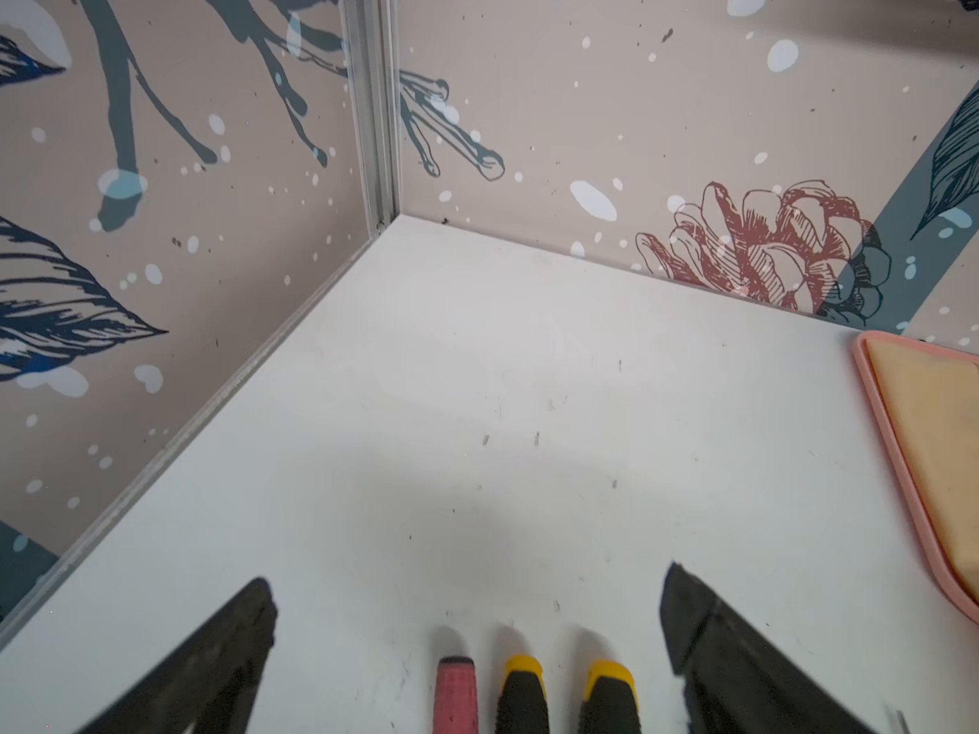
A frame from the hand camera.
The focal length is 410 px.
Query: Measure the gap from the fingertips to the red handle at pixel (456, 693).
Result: 5.6 in
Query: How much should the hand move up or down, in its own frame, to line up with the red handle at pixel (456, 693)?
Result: 5.3 in down
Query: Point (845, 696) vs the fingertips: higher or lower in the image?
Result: lower
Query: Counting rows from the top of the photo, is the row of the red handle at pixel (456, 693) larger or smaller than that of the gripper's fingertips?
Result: larger
